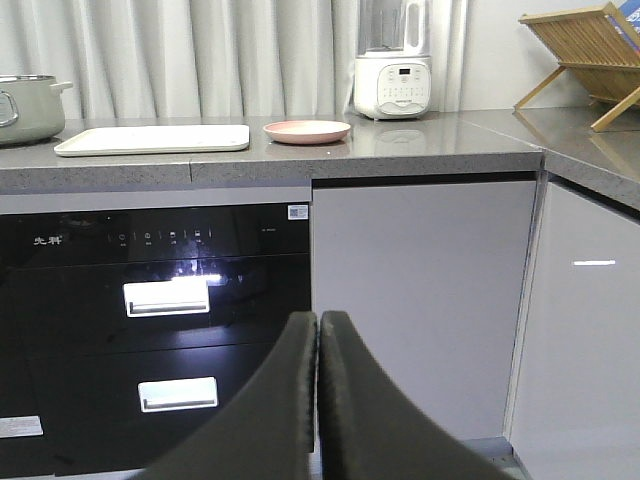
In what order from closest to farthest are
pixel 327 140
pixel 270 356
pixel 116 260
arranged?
pixel 270 356
pixel 116 260
pixel 327 140

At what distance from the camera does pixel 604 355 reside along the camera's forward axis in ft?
2.750

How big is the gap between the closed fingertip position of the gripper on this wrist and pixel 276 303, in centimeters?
94.2

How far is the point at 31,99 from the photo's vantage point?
41.36 inches

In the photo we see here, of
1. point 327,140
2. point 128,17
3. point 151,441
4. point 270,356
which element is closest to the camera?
point 270,356

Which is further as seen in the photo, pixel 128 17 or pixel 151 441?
pixel 128 17

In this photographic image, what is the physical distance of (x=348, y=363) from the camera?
0.091m

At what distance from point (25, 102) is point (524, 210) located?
41.61 inches

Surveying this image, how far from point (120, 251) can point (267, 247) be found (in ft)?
0.932

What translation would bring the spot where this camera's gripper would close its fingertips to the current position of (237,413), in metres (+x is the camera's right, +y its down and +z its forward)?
(-0.012, -0.002, -0.046)

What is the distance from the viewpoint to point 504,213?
1.021 meters

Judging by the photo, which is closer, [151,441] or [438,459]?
[438,459]

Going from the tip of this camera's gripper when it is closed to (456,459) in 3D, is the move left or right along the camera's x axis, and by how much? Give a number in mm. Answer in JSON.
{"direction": "right", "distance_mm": 17}

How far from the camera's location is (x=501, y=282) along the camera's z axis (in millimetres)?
1080

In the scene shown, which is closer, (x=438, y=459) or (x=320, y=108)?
(x=438, y=459)

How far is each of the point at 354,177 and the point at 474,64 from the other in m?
0.805

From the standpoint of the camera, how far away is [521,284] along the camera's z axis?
1086mm

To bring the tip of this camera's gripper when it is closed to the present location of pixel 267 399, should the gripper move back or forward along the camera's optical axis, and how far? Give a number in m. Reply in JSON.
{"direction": "back", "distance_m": 0.042}

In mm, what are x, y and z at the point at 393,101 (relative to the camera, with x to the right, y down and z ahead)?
(196, -333, 1339)

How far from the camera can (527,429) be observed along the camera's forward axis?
112.4 centimetres

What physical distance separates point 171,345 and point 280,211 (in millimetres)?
376

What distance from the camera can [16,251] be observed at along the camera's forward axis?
948 mm

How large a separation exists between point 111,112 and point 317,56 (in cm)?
63.3

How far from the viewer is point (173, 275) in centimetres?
100.1

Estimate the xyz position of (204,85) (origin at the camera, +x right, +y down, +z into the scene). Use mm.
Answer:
(-348, -419, 1493)

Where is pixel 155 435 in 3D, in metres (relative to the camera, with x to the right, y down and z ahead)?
(-0.373, 0.476, 1.131)

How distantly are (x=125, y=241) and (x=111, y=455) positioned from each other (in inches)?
20.88
